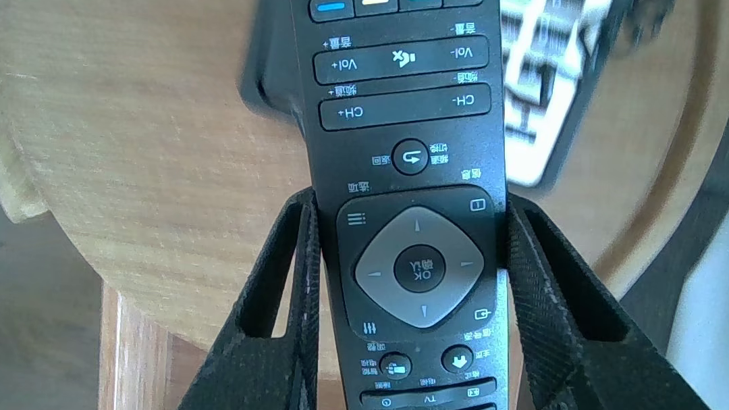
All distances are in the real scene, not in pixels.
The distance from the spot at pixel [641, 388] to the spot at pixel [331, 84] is 9 centimeters.
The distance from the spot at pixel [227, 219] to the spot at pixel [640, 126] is 22 centimeters.
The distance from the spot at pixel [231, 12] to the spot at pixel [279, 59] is 7 centimeters.
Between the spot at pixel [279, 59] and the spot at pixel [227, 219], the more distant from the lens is the spot at pixel [227, 219].
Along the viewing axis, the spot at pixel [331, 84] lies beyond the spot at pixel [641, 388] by 4 centimeters.
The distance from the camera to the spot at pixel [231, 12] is 24 centimeters.
